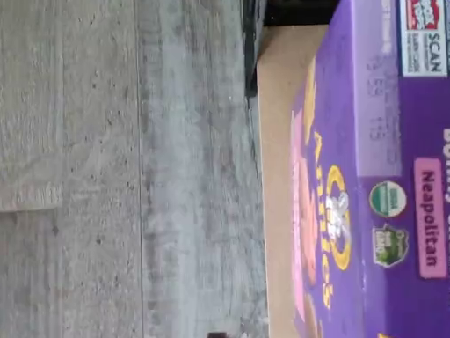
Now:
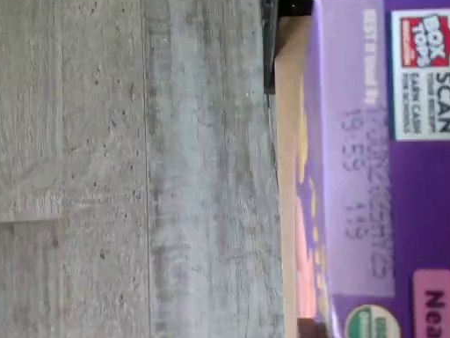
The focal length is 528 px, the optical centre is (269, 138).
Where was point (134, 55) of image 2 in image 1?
[129, 61]
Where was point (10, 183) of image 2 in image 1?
[13, 176]
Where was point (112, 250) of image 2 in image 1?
[108, 236]
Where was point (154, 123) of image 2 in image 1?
[146, 122]
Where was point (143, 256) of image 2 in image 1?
[136, 241]
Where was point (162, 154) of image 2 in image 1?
[153, 150]
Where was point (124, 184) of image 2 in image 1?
[119, 176]
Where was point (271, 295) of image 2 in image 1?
[252, 274]
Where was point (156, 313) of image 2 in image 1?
[147, 293]
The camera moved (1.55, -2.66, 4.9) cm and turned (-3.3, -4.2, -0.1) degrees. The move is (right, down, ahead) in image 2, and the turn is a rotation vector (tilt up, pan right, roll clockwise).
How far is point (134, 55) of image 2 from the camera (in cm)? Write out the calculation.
In image 1: (129, 61)
Lens distortion: small
Corrected for the turn = (129, 61) rotated by (3.3, 4.2, 0.1) degrees = (169, 31)
Shift in x = 169 - 134 = 35 px
Pixels from centre = 169 - 269 = -100 px
Depth = (focal length * move right - pixels from centre * move ahead) / shift = (528 * 1.55 - (-100) * 4.9) / 35 = (818.4 - (-490)) / 35 = 1308.4 / 35 = 37.4 cm
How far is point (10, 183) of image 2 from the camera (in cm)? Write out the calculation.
In image 1: (13, 176)
Lens distortion: small
Corrected for the turn = (13, 176) rotated by (3.3, 4.2, 0.1) degrees = (60, 144)
Shift in x = 60 - 10 = 50 px
Pixels from centre = 60 - 269 = -209 px
Depth = (focal length * move right - pixels from centre * move ahead) / shift = (528 * 1.55 - (-209) * 4.9) / 50 = (818.4 - (-1024.1)) / 50 = 1842.5 / 50 = 36.9 cm
